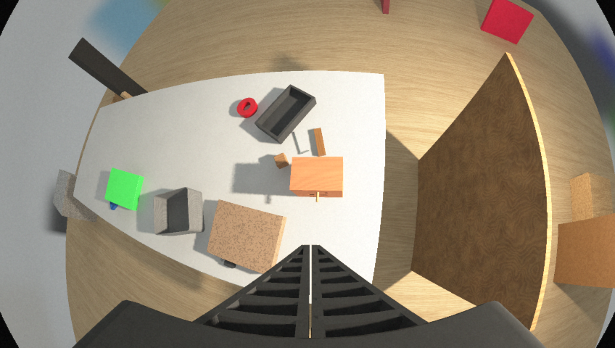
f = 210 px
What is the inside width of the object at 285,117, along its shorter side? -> 8.2 centimetres
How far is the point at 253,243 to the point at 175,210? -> 31.6 centimetres
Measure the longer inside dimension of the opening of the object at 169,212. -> 15.3 centimetres
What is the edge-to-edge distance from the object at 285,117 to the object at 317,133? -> 5.0 centimetres
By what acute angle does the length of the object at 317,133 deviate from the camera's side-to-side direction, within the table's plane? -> 81 deg
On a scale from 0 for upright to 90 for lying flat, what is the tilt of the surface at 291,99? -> 89 deg
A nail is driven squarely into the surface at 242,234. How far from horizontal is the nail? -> 90 deg
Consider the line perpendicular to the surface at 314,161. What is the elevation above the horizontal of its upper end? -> 90 deg
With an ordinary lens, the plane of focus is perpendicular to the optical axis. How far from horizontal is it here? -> 19 deg
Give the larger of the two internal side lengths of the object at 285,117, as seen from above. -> 14.6 centimetres
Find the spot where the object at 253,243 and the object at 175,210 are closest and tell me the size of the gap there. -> 4.6 centimetres
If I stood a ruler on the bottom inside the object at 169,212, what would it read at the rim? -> 6.6 centimetres
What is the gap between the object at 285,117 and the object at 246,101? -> 4.7 centimetres
